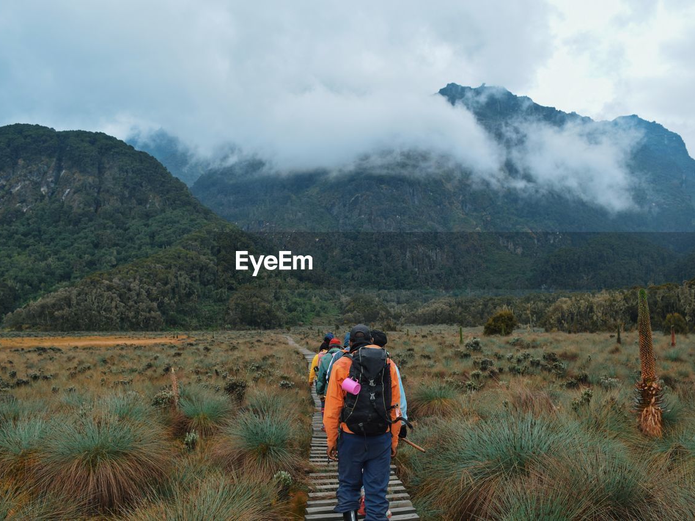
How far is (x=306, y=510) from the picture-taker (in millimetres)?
5407

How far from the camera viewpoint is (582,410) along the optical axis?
7988 millimetres

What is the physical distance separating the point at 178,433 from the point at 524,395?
23.1ft

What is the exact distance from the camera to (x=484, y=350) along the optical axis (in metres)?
23.1

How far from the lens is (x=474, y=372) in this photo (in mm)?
13887

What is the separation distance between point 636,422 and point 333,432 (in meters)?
6.20

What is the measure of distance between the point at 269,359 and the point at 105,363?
847cm

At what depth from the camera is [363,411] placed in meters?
4.36

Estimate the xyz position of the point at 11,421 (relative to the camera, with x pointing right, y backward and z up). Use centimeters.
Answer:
(-522, -647, -252)

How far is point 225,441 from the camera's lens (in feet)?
23.9

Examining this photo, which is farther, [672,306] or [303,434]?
[672,306]

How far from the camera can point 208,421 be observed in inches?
347

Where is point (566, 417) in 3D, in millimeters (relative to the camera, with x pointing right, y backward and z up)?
(3384, -6724, -2444)

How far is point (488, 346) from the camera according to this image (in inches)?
999

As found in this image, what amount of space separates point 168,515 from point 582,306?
6809 centimetres

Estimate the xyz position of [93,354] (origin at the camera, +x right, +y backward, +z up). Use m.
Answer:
(-16.80, -27.66, -6.25)

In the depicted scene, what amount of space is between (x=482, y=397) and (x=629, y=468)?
513 centimetres

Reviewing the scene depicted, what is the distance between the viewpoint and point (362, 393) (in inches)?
174

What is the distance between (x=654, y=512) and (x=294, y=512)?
4000mm

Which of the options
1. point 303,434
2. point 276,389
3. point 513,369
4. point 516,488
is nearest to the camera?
point 516,488

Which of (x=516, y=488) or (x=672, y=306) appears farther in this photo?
(x=672, y=306)

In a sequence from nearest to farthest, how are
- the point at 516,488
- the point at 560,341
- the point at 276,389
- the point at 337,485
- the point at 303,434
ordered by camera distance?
the point at 516,488, the point at 337,485, the point at 303,434, the point at 276,389, the point at 560,341
